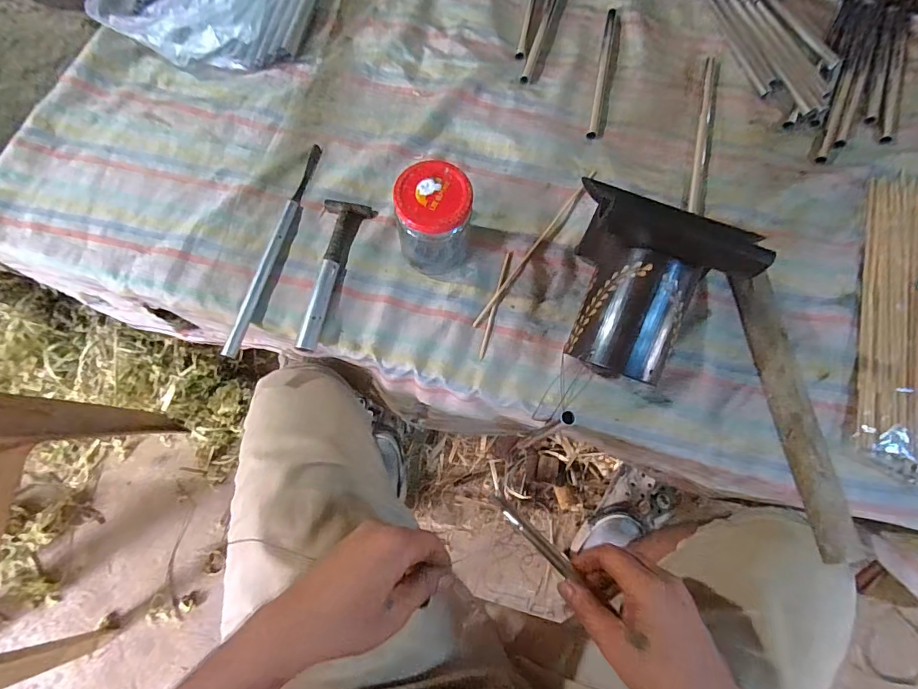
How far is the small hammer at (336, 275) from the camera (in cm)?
42.3
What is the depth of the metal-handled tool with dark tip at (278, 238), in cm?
43.2
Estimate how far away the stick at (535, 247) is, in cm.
44.5
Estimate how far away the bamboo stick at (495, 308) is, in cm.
42.7
